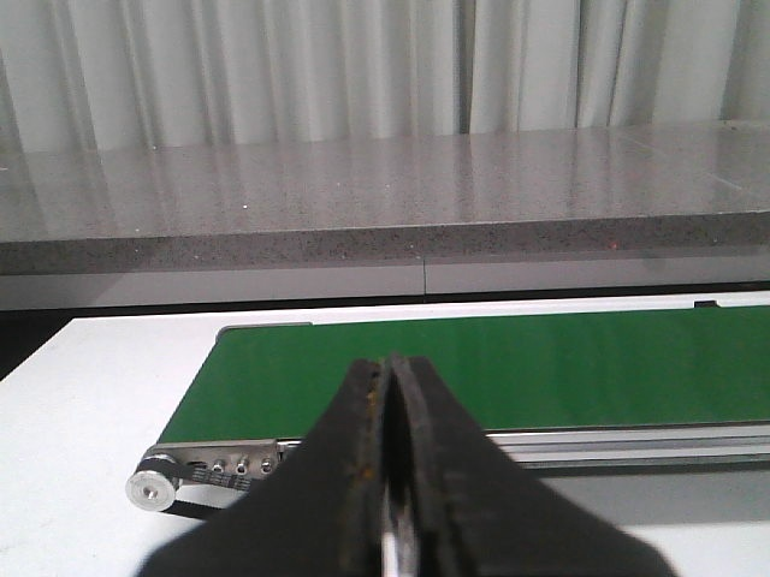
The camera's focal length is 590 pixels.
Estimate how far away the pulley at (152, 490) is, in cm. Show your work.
True size ≈ 2.7 cm
Endpoints: (126, 482), (173, 498)
Size in pixels = sqrt((173 - 126)^2 + (498 - 482)^2) = 50 px
Depth = focal length * true size / size in pixels = 590 * 2.7 / 50 = 31.9 cm
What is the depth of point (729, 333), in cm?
43.4
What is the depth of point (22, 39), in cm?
111.3
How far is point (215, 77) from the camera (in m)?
1.165
